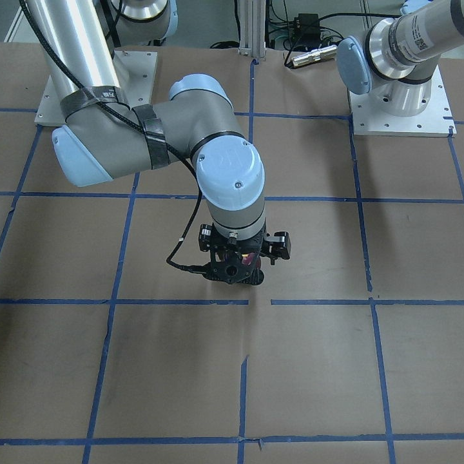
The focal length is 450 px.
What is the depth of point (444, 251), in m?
0.934
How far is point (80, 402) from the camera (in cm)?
74.8
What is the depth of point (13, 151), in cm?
100.3
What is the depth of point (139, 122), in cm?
53.8
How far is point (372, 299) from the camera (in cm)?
86.6
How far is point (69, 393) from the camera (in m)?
0.757
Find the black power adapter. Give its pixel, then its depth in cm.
(305, 29), 228.6 cm
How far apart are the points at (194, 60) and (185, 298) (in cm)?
65.9
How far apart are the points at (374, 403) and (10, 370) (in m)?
0.627
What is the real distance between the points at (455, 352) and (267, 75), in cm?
79.6
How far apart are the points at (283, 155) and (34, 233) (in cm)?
54.8
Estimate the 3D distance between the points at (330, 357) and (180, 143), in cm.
46.7
